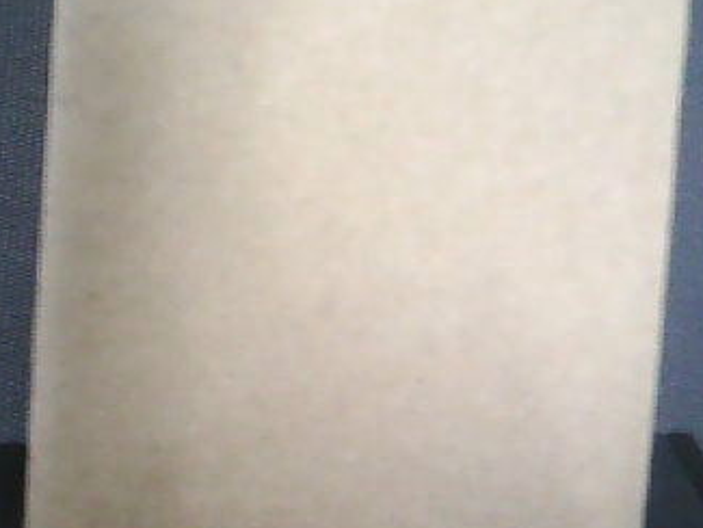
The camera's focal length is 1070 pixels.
Comparing how far the plain brown package at <366, 163> and the surface at <701, 63> are from the camera, the farther is the surface at <701, 63>.
The camera depth at the surface at <314, 31> is 83 millimetres.
The surface at <197, 154> lies at a distance from the plain brown package at <366, 163> of about 13 millimetres.
The distance between the camera and the surface at <526, 156> comes out to 84 millimetres.
